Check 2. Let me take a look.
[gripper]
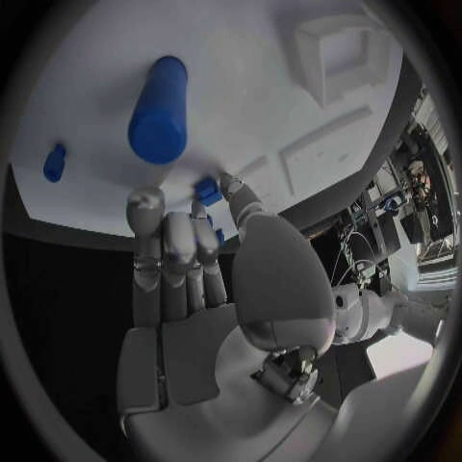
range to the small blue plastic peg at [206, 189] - 0.126 meters.
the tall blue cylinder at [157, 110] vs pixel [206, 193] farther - Pixel [206, 193].
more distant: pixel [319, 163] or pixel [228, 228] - Pixel [228, 228].
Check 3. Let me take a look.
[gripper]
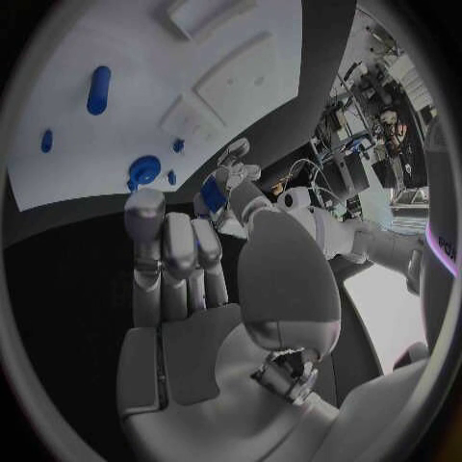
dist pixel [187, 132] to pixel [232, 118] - 0.089 meters.
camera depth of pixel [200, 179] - 0.429 meters.
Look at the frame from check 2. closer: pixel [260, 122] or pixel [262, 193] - Pixel [260, 122].
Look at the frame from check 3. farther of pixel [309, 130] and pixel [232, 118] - Pixel [309, 130].
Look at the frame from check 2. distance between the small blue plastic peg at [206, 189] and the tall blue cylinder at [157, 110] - 0.103 meters.
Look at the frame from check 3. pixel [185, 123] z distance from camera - 0.170 meters.
